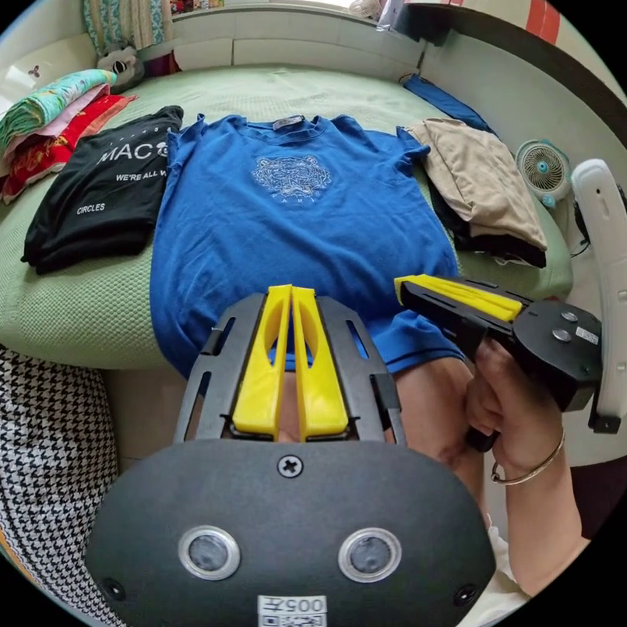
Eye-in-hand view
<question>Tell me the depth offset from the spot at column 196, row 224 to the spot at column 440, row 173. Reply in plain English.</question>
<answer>Something like 7.8 cm.</answer>
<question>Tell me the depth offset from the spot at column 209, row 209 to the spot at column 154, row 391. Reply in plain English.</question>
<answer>Something like 33.1 cm.</answer>
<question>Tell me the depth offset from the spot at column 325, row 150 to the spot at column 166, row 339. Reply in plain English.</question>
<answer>Something like -14.8 cm.</answer>
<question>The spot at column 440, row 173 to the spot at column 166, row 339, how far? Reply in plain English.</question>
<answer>Estimated: 62.6 cm.</answer>
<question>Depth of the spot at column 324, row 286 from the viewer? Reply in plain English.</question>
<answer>Roughly 31.3 cm.</answer>
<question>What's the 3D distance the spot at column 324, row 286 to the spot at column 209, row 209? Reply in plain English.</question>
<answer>About 23.5 cm.</answer>
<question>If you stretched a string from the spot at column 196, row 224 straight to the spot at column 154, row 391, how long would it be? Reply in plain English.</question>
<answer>I'd say 68.2 cm.</answer>
